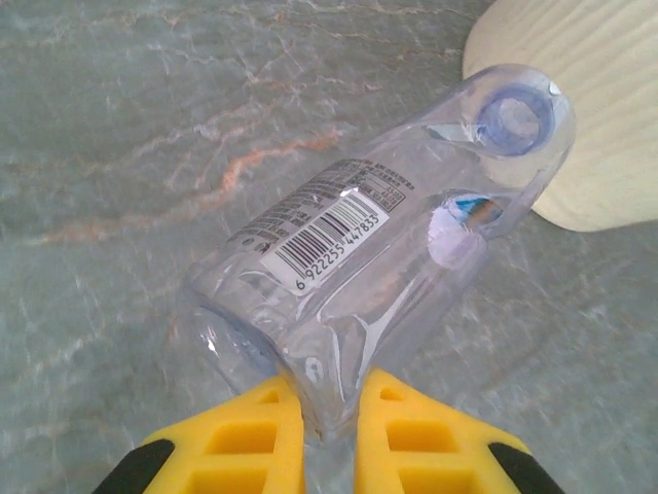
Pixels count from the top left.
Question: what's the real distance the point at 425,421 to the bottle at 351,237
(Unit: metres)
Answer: approx 0.043 metres

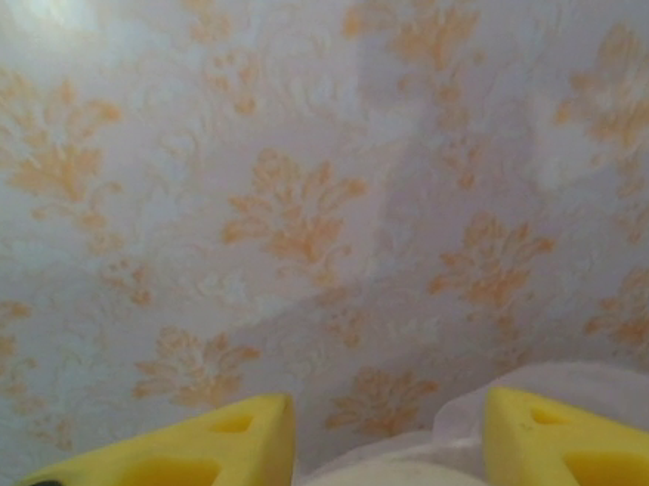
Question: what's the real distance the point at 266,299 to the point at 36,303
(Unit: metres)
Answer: approx 0.091 metres

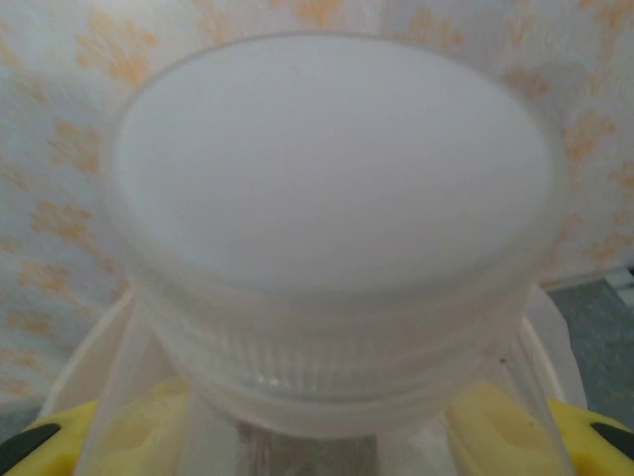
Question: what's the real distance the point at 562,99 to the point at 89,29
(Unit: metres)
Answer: approx 0.372 metres

